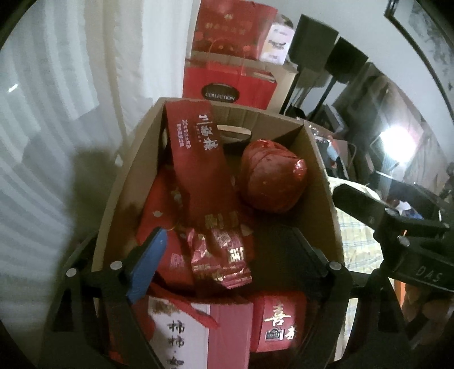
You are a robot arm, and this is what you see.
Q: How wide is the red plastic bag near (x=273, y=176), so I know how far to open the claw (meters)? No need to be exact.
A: 0.08 m.
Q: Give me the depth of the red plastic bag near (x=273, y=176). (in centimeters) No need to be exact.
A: 19 cm.
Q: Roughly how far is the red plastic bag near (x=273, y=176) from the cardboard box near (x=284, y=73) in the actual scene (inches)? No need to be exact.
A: 18 in.
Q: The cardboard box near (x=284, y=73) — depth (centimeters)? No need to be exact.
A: 47 cm.
